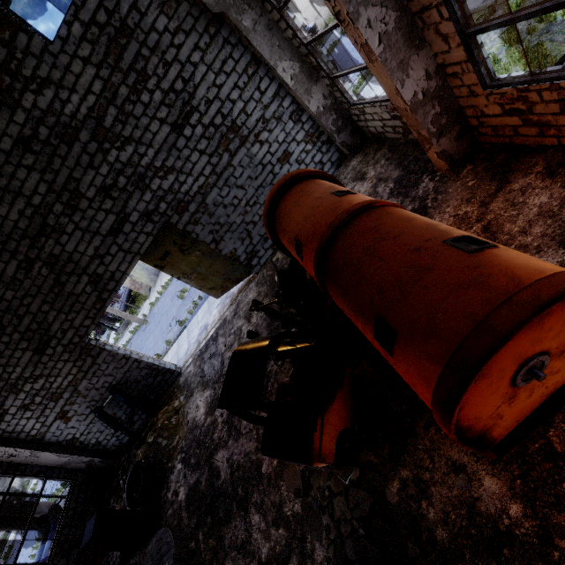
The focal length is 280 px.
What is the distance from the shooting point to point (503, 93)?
466 cm

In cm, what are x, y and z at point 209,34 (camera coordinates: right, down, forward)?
(-193, -656, 748)

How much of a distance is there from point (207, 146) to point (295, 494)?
923 centimetres

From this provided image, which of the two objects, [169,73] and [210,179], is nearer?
[169,73]

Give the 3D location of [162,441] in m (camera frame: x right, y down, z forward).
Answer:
(-4.25, 5.66, 10.04)

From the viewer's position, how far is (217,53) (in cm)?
771

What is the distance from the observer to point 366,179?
8.66m

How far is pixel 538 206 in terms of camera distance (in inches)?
182

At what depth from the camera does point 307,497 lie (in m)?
5.33

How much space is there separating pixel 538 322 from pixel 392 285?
53.6 inches

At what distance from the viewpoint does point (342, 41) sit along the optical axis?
18.7 m

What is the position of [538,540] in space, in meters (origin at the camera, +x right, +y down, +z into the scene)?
(2.83, 2.86, 3.13)

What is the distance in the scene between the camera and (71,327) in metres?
9.94

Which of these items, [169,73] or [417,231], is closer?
[417,231]

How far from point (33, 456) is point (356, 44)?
56.6 ft

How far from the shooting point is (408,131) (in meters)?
7.65

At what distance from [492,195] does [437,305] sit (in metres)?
3.89

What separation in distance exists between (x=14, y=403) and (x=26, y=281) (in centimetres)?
533

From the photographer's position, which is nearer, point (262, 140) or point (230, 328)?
point (262, 140)

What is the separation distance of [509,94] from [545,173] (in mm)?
1436

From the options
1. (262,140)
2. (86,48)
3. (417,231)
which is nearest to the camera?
(417,231)

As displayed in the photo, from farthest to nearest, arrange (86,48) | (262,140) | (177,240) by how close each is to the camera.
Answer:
(177,240) > (262,140) > (86,48)

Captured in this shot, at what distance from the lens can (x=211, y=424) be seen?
29.6 ft
